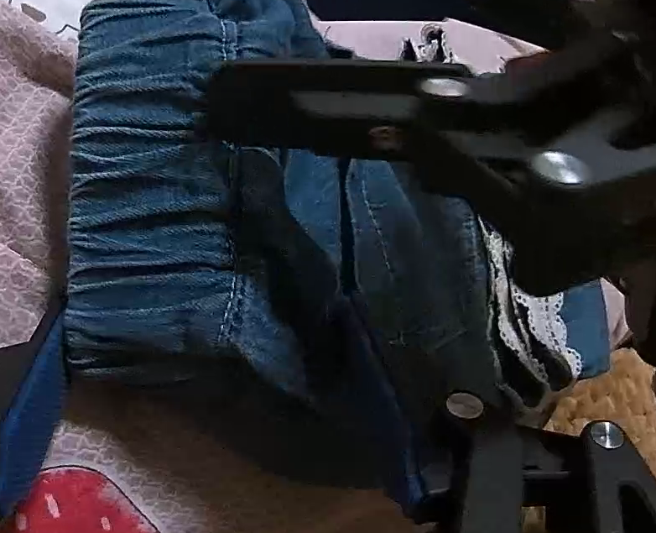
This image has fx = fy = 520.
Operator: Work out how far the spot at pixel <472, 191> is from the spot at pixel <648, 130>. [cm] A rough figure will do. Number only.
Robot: 4
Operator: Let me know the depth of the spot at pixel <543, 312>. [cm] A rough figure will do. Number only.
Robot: 25
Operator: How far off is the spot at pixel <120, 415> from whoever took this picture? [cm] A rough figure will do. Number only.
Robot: 11
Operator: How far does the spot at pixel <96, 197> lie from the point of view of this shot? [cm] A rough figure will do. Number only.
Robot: 10
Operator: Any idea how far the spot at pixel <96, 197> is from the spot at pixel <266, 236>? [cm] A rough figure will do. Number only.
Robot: 4
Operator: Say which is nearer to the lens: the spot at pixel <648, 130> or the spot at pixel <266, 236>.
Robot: spot at pixel <648, 130>
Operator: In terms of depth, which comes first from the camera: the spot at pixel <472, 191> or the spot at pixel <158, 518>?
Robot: spot at pixel <472, 191>
